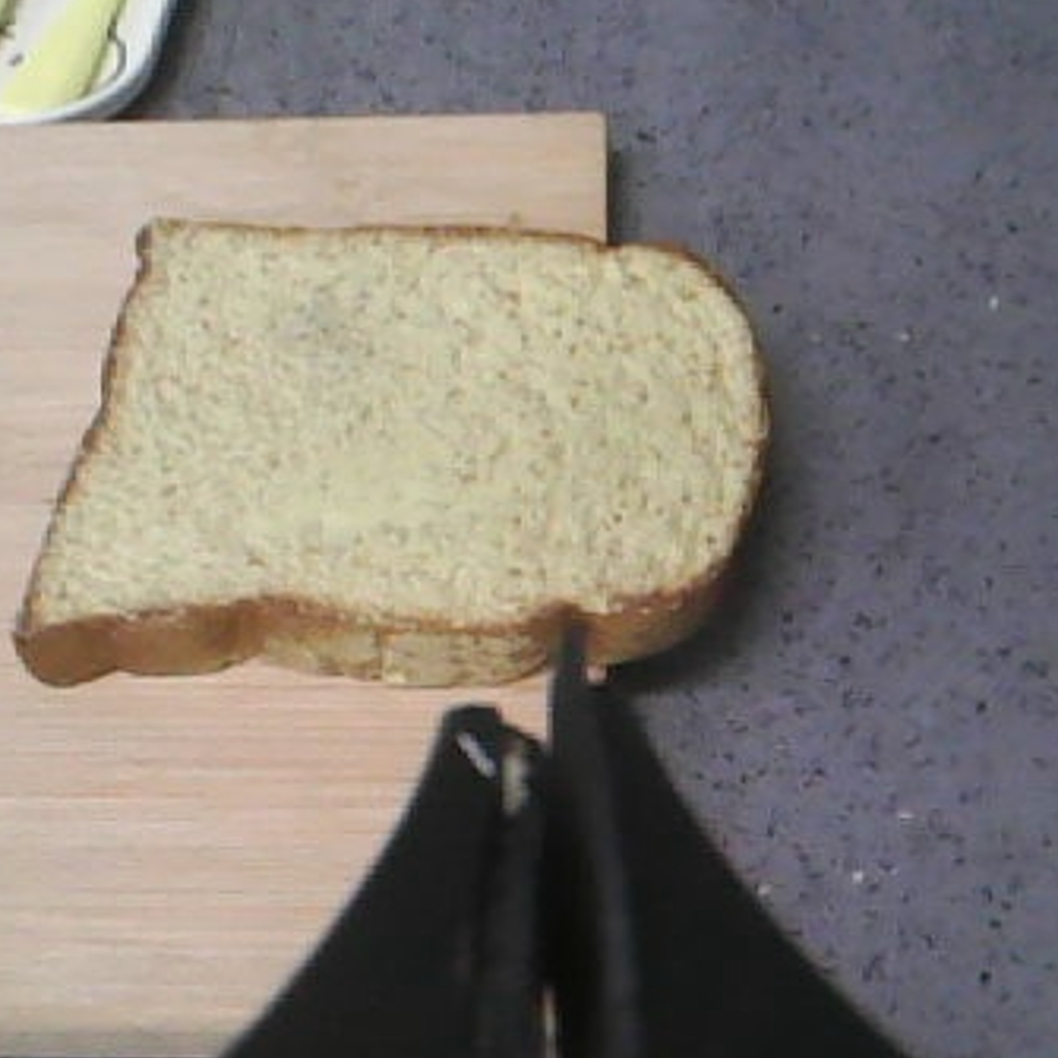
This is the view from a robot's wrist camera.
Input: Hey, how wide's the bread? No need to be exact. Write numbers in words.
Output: one hundred forty millimetres
